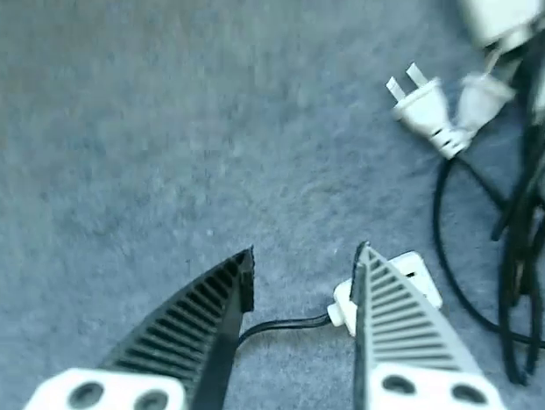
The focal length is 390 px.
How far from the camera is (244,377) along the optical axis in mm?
237

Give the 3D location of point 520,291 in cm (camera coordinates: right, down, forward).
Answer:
(12.2, 4.3, 19.6)

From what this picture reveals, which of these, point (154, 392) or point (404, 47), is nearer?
point (154, 392)

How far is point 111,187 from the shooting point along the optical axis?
263 millimetres

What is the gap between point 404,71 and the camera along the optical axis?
215 mm

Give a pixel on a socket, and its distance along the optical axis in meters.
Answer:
[419, 274], 0.195 meters

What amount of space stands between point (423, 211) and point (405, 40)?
0.302 ft

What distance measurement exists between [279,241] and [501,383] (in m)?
0.136

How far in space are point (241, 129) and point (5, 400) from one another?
0.860 feet

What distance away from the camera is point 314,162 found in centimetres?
22.8

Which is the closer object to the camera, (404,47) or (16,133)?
(404,47)

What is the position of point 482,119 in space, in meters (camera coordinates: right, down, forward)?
(0.103, -0.042, 0.196)

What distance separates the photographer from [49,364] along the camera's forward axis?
276 millimetres

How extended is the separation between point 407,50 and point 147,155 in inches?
6.58

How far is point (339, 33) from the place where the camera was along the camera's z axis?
0.224 metres

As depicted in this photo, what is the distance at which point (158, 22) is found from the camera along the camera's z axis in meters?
0.254

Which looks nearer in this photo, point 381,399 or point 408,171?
point 381,399

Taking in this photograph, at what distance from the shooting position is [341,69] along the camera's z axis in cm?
22.3
